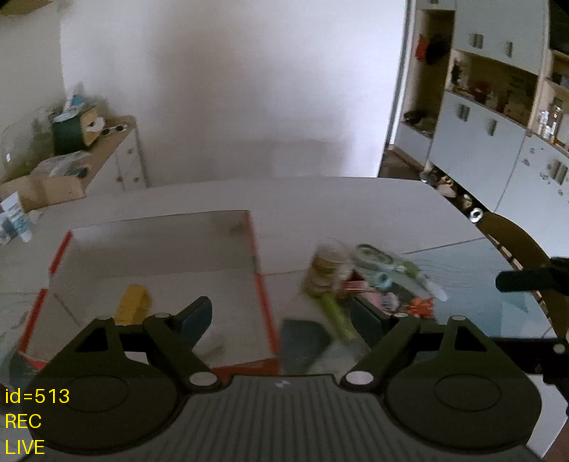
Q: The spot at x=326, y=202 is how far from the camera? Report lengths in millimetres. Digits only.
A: 564
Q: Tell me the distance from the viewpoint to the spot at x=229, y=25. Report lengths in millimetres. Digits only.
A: 818
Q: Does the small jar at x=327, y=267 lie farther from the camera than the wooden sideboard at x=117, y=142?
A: no
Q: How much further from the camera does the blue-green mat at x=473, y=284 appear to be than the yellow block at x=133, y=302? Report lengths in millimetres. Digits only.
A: 97
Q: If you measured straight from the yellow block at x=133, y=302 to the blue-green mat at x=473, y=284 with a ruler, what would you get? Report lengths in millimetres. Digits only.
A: 556
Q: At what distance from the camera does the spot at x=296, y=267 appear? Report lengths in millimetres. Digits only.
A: 415
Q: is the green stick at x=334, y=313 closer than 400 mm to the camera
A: yes
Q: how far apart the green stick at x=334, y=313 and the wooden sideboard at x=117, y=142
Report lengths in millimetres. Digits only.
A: 921
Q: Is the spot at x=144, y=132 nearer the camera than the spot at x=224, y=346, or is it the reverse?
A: spot at x=224, y=346
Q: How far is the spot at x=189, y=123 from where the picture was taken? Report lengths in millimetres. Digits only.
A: 1057
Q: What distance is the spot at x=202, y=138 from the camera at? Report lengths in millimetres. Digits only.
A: 1118
